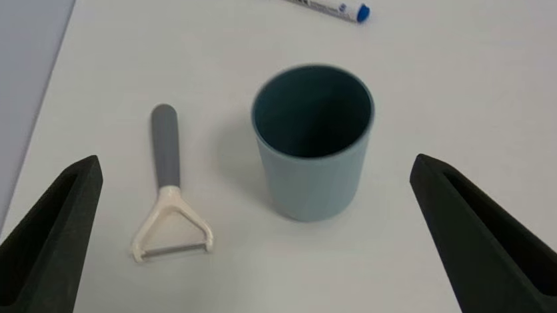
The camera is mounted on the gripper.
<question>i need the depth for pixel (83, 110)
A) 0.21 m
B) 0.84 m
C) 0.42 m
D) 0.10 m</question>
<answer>C</answer>
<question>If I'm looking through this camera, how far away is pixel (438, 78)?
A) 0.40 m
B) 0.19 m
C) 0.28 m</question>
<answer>A</answer>
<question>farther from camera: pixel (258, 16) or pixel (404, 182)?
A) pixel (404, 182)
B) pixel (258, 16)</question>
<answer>B</answer>
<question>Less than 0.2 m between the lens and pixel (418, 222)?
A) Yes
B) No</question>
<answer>B</answer>
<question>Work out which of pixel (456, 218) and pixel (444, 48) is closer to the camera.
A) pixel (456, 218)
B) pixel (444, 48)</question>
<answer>A</answer>
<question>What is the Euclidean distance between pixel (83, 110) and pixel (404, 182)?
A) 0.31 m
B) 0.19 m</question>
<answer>A</answer>
